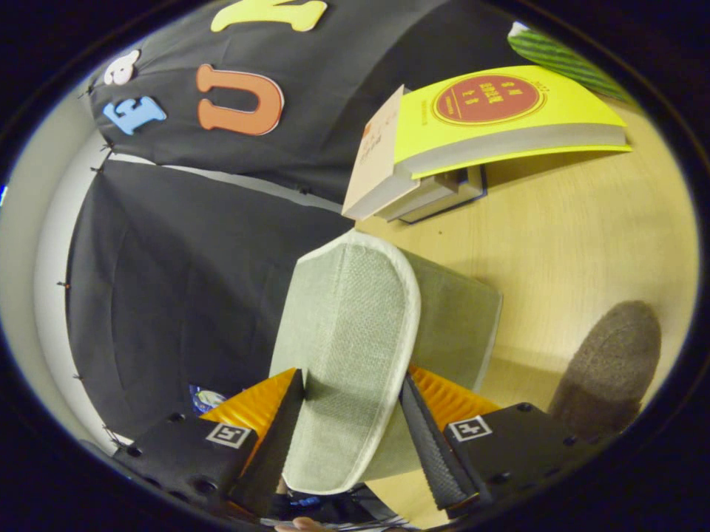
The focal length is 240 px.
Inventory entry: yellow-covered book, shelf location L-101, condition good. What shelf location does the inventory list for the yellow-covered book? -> L-101
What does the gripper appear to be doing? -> Grasping a pale green fabric object
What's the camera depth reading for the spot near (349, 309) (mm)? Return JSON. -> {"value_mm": 124}
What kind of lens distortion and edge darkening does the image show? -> Fisheye distortion with black corners
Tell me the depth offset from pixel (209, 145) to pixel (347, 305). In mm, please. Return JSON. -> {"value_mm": -579}
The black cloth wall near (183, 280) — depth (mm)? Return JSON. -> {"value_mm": 941}
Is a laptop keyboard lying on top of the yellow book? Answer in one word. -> No
